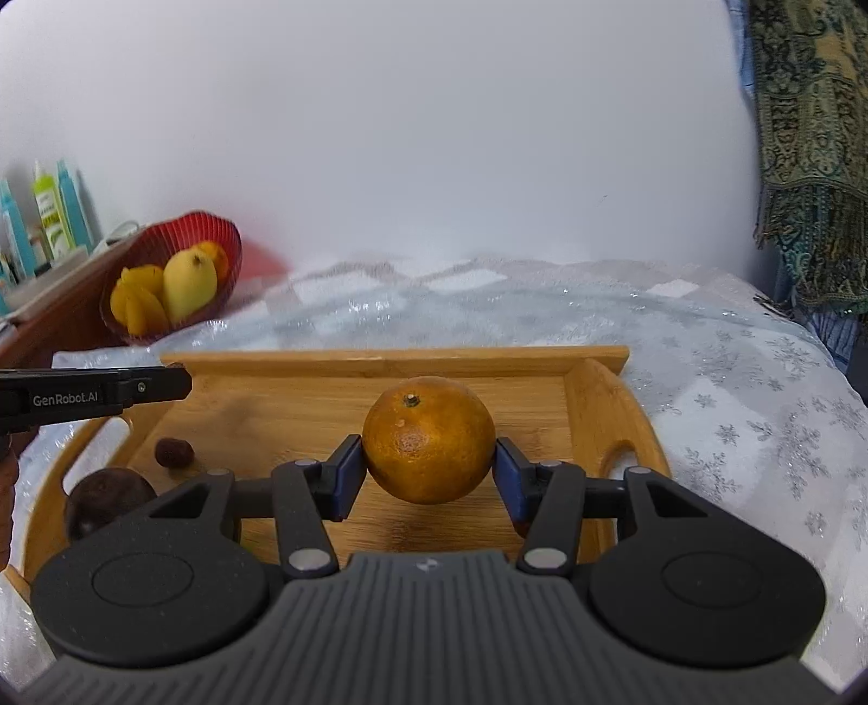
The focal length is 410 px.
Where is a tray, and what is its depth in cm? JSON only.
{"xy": [391, 361], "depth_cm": 27.1}
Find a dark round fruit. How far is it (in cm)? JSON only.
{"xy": [106, 502], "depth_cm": 14.8}
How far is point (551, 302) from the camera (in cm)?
36.6
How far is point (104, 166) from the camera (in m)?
0.516
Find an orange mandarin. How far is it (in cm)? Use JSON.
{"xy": [429, 440], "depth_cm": 12.4}
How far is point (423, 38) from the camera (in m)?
0.388
